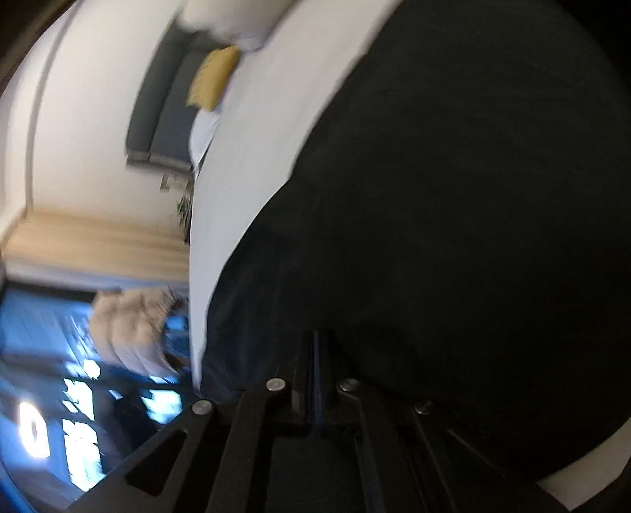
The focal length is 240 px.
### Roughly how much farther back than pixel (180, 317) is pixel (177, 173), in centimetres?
35.7 cm.

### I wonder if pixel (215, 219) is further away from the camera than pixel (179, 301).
No.

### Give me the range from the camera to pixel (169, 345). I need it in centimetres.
114.5 cm.

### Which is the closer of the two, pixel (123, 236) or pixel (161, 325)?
Pixel (161, 325).

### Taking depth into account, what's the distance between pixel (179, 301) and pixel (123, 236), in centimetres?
96.2 cm.

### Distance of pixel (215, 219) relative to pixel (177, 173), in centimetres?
145.7 cm.

